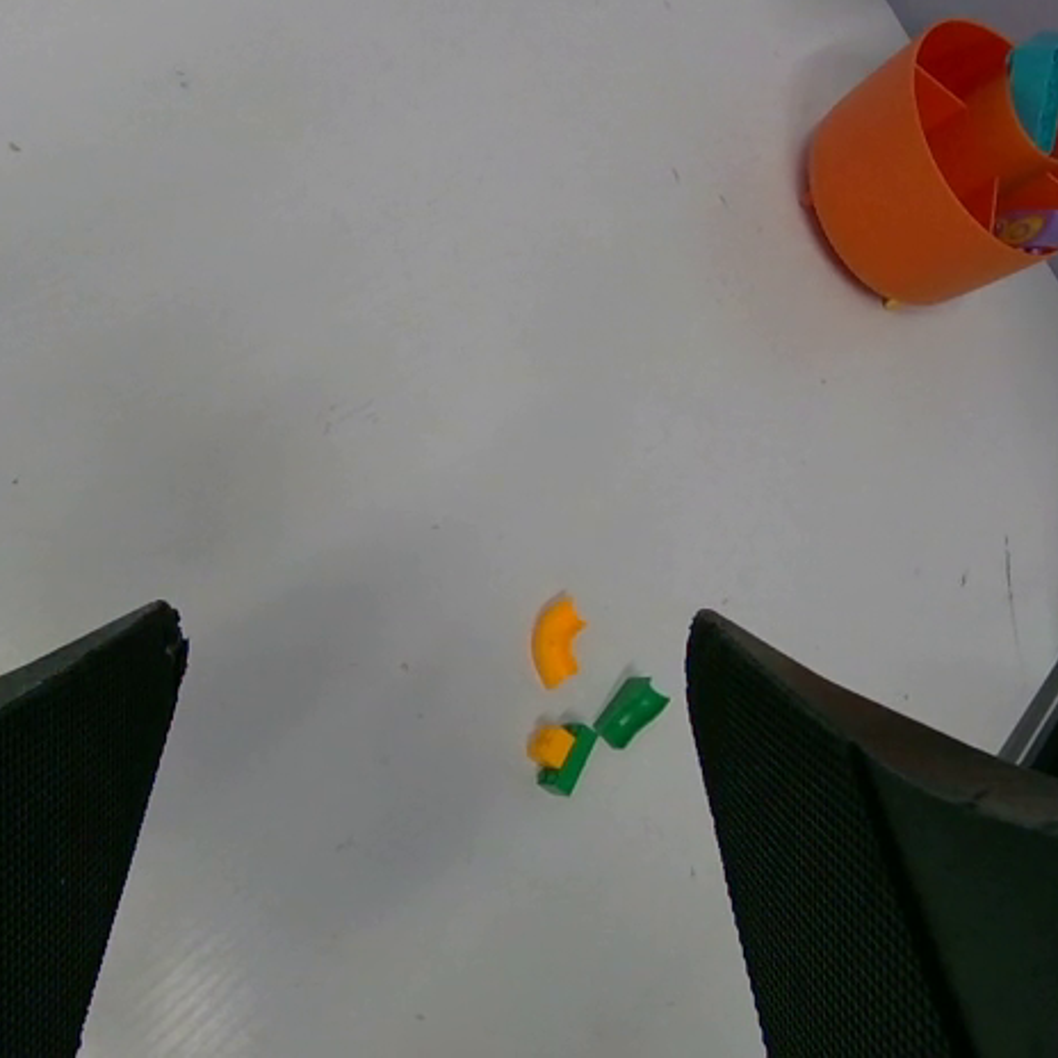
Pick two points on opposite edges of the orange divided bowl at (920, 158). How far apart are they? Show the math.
Real size ≈ 14.4 cm
Edge pixels: (858, 85), (1037, 264)
Apparent size = √((1037 − 858)² + (264 − 85)²) = 253 px
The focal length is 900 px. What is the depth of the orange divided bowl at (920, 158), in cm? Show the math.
Depth = focal length × real size ÷ apparent size = 900 × 14.4 ÷ 253 = 51.2 cm
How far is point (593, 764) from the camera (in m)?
0.419
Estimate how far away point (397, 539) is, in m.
0.400
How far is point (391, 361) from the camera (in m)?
0.415
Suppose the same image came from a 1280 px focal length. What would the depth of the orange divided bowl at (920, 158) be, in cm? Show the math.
Depth = focal length × real size ÷ apparent size = 1280 × 14.4 ÷ 253 = 72.9 cm
